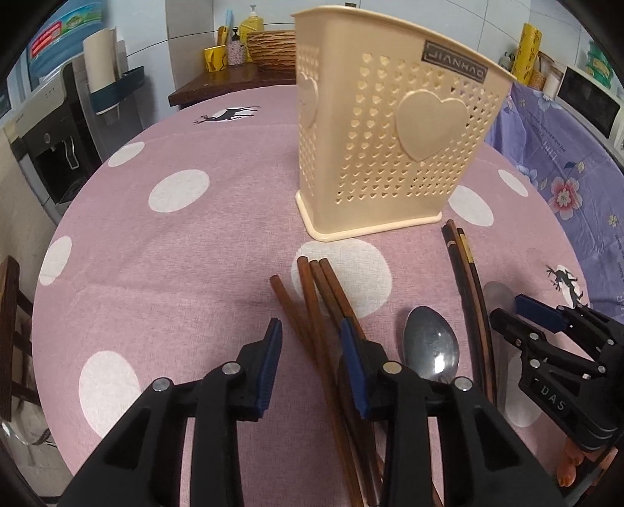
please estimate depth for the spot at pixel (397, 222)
about 18.8 centimetres
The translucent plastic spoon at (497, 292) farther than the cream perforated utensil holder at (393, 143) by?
about 4.2 centimetres
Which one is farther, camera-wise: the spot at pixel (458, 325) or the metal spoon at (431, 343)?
the spot at pixel (458, 325)
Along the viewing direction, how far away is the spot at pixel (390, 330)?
about 14.2 centimetres
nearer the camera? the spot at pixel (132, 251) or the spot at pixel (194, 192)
the spot at pixel (132, 251)
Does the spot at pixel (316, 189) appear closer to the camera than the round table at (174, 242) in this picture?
yes
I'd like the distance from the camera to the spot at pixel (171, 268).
about 15.9 centimetres
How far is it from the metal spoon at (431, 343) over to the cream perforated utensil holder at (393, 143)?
about 11.6 centimetres
